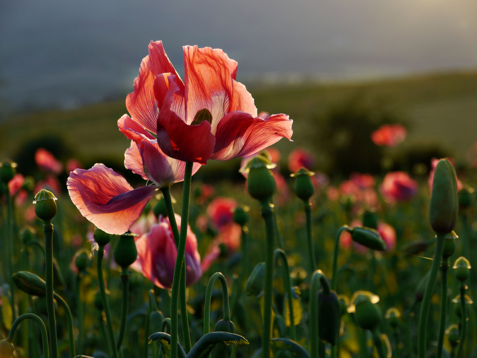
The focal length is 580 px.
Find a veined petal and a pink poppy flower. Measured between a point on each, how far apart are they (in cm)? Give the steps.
Veined petal: pixel (146, 85), depth ≈ 32.5 cm
Pink poppy flower: pixel (204, 99), depth ≈ 32.5 cm
Offset in the image plane ≈ 3.4 cm
Depth offset = 32.5 − 32.5 = 0.0 cm
Straight-line distance = √(offset in the image plane² + depth offset²) = √(3.4² + 0.0²) = 3.4 cm
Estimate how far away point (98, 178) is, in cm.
32.4
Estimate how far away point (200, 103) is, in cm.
32.5
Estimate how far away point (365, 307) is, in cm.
34.4
